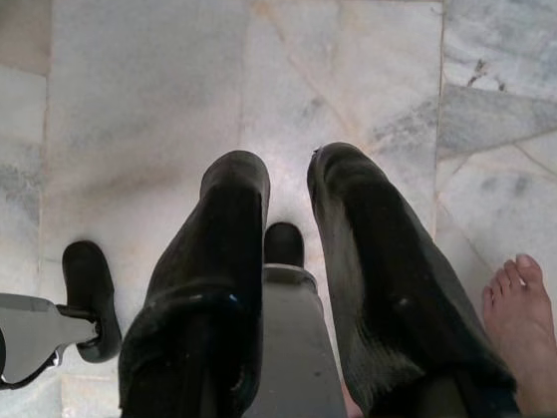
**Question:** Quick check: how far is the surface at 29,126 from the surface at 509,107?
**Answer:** 81 cm

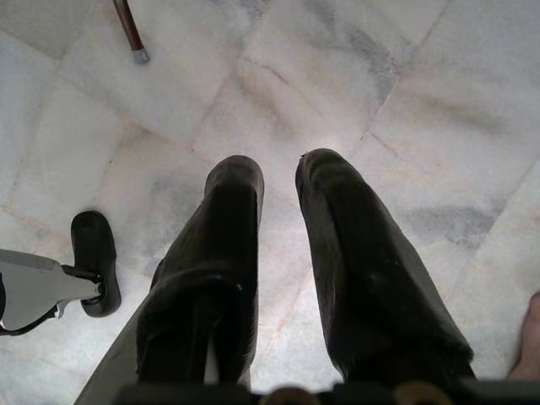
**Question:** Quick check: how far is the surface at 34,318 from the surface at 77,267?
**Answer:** 19 cm

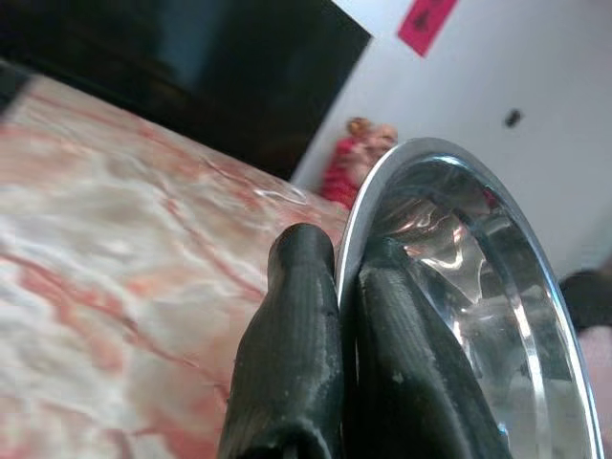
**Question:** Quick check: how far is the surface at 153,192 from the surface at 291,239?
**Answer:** 46 cm

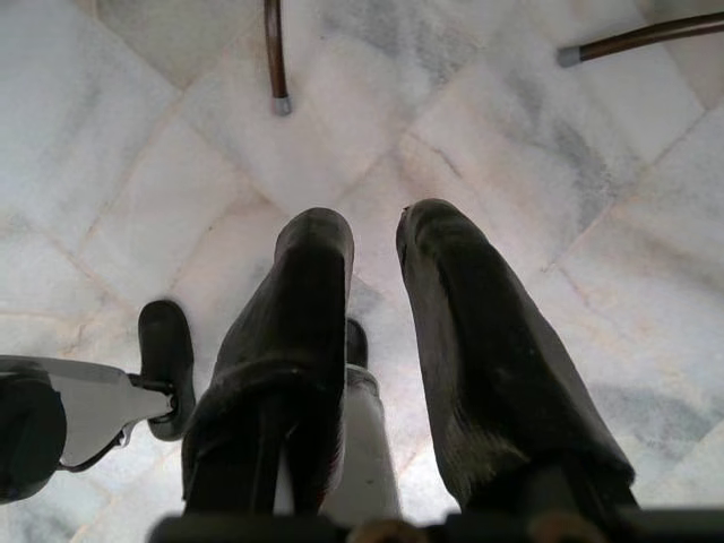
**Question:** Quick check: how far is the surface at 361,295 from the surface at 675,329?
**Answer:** 46 cm

